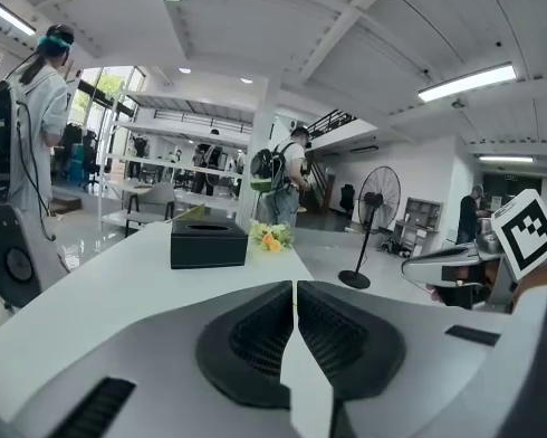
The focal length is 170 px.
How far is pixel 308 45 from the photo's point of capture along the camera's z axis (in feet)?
4.893

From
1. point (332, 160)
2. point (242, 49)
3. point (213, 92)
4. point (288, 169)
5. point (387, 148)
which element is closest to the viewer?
point (288, 169)

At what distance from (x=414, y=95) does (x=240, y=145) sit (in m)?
2.884

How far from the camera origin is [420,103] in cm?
182.9

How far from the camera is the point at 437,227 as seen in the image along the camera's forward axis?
257.4 centimetres

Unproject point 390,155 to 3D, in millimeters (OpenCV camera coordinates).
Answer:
(3171, -1692, 3742)

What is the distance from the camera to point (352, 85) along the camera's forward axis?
208.1cm

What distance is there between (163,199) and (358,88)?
130.99 inches

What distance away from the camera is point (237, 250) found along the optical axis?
18.41 inches

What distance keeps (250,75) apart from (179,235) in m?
2.904

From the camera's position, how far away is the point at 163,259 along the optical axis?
0.423 meters

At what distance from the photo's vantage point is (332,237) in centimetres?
318.6

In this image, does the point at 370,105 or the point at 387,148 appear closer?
the point at 370,105

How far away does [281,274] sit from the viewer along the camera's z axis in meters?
0.482

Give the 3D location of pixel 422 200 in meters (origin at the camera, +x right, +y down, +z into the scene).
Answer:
(3.270, -0.338, 2.872)

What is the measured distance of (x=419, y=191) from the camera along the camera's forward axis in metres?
3.003

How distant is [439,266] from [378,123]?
144.32 inches

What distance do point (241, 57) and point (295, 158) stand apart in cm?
213.2

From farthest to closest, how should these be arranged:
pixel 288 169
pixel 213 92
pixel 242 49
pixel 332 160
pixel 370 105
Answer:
1. pixel 332 160
2. pixel 213 92
3. pixel 370 105
4. pixel 242 49
5. pixel 288 169

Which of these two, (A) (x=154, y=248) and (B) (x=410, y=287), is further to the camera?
(B) (x=410, y=287)

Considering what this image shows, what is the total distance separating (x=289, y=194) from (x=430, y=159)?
3657 millimetres

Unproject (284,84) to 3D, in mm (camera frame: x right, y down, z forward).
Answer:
(118, -2165, 2227)

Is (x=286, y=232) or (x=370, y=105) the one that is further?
(x=370, y=105)
